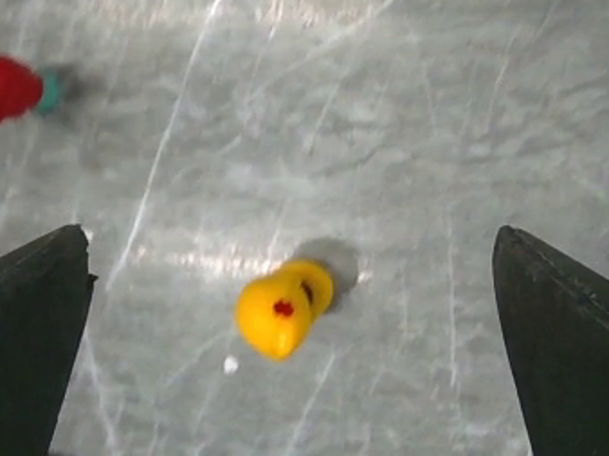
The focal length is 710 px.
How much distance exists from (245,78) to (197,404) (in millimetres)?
179

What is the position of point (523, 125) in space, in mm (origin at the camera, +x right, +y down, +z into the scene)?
(98, -46, 314)

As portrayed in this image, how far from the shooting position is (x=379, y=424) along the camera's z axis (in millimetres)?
364

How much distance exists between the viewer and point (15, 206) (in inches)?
16.14

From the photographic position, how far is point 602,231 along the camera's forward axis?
312mm

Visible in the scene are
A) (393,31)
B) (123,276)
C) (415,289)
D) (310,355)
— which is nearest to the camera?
(393,31)

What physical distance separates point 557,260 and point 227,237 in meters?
0.26

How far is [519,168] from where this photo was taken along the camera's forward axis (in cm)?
31.8

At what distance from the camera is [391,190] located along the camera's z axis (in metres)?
0.34

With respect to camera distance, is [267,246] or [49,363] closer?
[49,363]

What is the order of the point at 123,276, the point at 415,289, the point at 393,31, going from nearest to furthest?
1. the point at 393,31
2. the point at 415,289
3. the point at 123,276

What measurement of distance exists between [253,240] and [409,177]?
8.8 centimetres

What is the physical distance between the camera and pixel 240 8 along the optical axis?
0.34 meters

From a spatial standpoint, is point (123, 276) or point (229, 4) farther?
point (123, 276)

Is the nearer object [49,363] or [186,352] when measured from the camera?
[49,363]

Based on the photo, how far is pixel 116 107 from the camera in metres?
0.38

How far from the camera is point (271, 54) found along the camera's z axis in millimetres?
344

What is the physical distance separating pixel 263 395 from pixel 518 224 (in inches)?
6.28

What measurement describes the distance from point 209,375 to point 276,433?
4.6 cm

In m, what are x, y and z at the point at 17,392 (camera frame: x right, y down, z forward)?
(-0.046, 0.026, 0.117)

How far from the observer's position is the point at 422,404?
355mm

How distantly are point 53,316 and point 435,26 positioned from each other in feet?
0.79

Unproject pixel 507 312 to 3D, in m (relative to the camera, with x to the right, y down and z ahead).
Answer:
(0.040, 0.016, 0.141)
